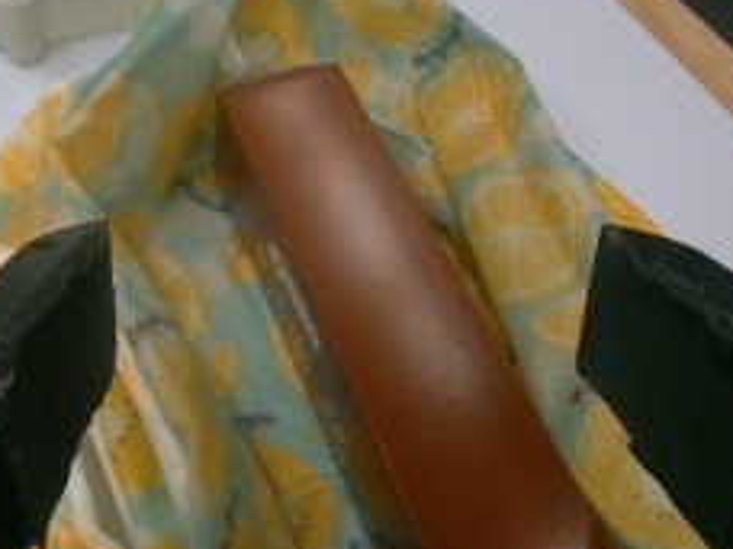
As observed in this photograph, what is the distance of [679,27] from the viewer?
1.518 feet

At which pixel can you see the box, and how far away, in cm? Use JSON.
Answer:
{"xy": [413, 367], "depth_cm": 20.7}

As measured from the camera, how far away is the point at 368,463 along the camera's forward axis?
206 millimetres

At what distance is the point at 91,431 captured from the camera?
0.21m

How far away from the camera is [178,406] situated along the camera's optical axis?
164 millimetres

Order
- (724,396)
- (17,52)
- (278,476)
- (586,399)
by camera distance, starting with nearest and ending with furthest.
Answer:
(724,396) → (586,399) → (278,476) → (17,52)

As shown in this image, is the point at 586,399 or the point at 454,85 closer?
the point at 586,399

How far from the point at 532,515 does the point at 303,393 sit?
89 millimetres

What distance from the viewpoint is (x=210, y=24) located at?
0.22 metres

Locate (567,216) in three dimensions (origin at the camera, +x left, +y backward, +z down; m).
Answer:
(-0.063, -0.233, -0.019)

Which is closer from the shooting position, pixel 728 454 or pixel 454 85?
pixel 728 454

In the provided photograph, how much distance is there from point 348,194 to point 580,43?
0.23 meters

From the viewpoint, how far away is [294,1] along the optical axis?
0.28 m

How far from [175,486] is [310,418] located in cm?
5.9

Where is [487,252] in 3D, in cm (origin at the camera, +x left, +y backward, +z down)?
(-4.0, -24.7, -0.8)

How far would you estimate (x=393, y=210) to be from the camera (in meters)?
0.23

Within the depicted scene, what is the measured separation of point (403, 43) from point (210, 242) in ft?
0.37

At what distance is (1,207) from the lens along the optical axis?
0.793ft
